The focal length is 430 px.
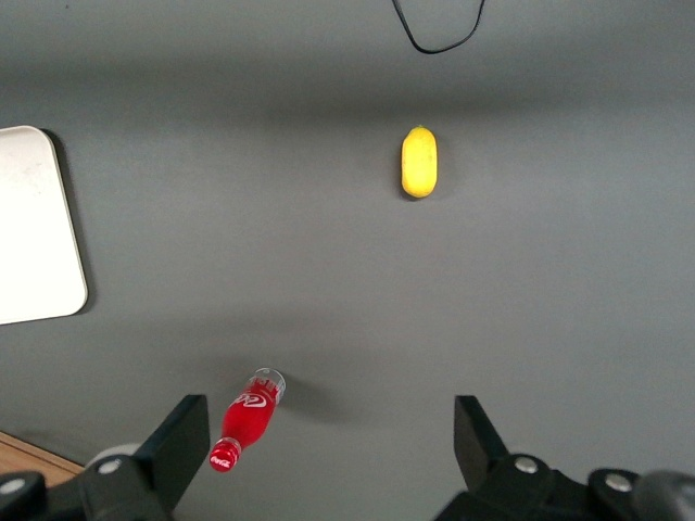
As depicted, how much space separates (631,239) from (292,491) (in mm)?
589

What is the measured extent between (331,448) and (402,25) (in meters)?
0.578

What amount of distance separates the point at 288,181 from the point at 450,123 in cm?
22.3

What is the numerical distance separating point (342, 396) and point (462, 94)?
0.437 m

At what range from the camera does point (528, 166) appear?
21.92 inches

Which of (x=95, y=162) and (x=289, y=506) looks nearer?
(x=95, y=162)

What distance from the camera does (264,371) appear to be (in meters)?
0.606

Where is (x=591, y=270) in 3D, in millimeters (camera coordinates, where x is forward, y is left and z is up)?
(576, -315, -18)

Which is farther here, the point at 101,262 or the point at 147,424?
the point at 147,424

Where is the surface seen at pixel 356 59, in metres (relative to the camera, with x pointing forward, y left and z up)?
(0.543, -0.003, 0.249)

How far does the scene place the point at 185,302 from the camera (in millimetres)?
597

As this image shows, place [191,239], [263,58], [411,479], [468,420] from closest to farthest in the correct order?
1. [468,420]
2. [263,58]
3. [191,239]
4. [411,479]

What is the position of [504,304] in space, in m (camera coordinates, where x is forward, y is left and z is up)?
(0.585, -0.204, -0.064)

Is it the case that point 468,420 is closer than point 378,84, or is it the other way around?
point 468,420

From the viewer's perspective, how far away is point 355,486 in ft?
2.082

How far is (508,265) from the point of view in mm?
576

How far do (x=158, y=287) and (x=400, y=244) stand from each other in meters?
0.337

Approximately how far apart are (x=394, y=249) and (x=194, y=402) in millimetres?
460

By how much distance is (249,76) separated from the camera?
0.550 m

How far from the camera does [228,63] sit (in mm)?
548

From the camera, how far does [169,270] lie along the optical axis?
591mm

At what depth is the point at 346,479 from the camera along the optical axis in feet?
2.076

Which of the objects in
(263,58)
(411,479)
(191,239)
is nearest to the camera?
(263,58)
